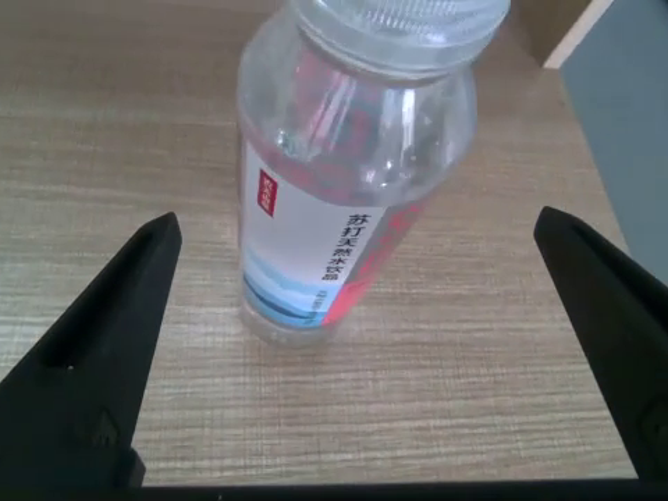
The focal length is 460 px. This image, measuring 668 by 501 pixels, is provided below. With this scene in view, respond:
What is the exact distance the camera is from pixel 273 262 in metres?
0.14

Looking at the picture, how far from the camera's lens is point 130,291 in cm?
8.8

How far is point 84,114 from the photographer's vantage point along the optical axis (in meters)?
0.26

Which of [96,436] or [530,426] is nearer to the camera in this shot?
[96,436]

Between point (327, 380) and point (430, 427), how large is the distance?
0.188ft

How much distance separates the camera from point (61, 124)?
10.15 inches

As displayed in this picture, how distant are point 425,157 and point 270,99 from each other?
0.04 m

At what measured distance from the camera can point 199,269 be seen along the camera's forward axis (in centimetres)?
23.9

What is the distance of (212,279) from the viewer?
0.24m

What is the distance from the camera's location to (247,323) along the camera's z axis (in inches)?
8.97

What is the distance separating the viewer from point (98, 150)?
0.26 meters

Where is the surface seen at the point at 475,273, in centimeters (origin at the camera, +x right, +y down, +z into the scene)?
(8.4, 1.4, 27.2)

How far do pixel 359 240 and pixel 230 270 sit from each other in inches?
5.54

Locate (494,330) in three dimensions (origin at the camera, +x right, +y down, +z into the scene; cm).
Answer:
(9.1, 4.6, 26.0)

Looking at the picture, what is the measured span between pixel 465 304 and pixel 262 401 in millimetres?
126

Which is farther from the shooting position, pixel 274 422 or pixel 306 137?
pixel 274 422

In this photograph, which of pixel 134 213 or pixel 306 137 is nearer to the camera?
pixel 306 137

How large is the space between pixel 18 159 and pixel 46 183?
0.02 metres

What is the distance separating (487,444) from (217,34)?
305mm

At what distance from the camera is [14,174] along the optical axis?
24.0 centimetres

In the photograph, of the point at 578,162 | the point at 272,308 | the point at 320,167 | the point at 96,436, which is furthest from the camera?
the point at 578,162

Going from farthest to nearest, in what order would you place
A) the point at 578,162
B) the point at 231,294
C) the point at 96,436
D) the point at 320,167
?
1. the point at 578,162
2. the point at 231,294
3. the point at 320,167
4. the point at 96,436

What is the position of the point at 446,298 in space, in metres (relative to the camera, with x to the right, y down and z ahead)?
(0.064, 0.028, 0.262)
